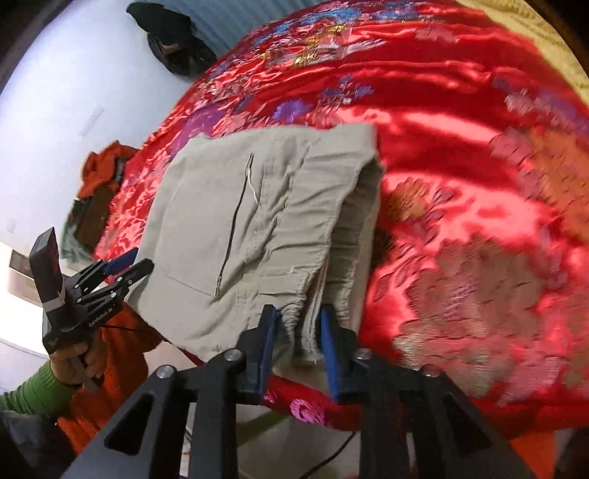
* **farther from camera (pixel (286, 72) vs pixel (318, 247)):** Pixel (286, 72)
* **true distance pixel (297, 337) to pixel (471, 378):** 10 cm
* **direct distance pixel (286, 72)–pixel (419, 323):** 43 cm
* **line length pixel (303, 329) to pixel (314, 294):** 2 cm
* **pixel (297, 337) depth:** 11 cm
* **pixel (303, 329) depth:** 11 cm
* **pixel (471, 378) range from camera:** 8 cm
